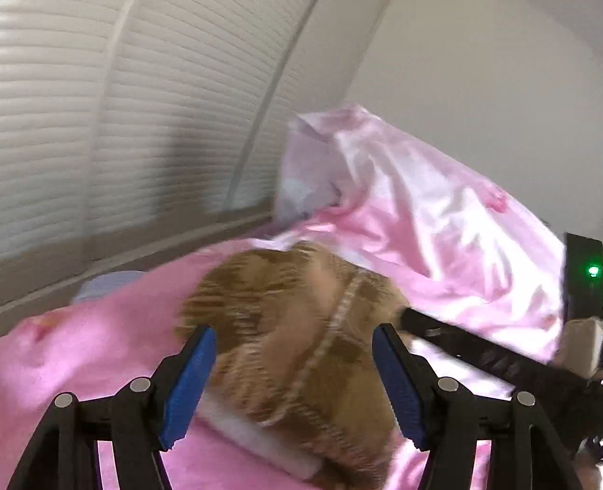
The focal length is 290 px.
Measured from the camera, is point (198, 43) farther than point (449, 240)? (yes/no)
yes
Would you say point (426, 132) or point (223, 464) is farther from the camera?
point (426, 132)
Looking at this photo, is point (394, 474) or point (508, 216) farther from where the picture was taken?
point (508, 216)
